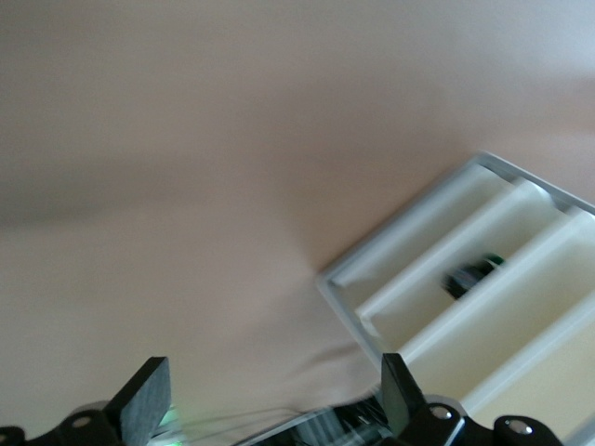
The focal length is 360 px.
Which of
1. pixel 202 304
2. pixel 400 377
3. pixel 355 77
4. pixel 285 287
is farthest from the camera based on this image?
pixel 285 287

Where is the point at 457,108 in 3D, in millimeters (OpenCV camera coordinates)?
(181, -137, 412)

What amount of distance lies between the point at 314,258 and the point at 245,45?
264 mm

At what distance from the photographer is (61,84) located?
9.57 inches

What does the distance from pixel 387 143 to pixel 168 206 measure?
23.9 cm

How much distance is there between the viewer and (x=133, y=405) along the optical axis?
118 mm

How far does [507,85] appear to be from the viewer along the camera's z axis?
425mm

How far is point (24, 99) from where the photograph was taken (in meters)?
0.240

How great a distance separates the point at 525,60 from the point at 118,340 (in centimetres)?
56.4

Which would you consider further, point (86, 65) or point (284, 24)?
point (284, 24)

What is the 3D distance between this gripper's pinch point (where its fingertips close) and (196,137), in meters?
0.211

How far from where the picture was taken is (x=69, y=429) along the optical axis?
100 millimetres

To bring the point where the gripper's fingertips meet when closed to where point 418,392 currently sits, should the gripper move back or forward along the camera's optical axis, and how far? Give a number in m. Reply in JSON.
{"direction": "back", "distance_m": 0.047}

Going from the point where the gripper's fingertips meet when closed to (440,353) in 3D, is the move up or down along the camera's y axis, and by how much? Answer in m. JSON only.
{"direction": "down", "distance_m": 0.072}

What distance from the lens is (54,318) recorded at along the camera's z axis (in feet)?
1.146

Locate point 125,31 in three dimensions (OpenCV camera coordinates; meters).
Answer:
(-0.118, -0.132, 0.241)

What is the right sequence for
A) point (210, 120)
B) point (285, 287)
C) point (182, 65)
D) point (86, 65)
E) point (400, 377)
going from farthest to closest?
1. point (285, 287)
2. point (210, 120)
3. point (182, 65)
4. point (86, 65)
5. point (400, 377)

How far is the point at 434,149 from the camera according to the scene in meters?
0.434

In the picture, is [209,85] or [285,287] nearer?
[209,85]

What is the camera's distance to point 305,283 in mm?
484

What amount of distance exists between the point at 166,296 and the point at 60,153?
0.186 metres

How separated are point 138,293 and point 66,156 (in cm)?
16.1

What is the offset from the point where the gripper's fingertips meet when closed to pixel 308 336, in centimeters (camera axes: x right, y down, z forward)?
(2.3, 11.0, 40.2)

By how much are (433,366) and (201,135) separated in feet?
1.071

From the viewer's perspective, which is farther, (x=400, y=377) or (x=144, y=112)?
(x=144, y=112)

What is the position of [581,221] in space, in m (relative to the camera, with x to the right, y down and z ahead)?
(0.289, -0.006, 0.366)

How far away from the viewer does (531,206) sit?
41.5 centimetres
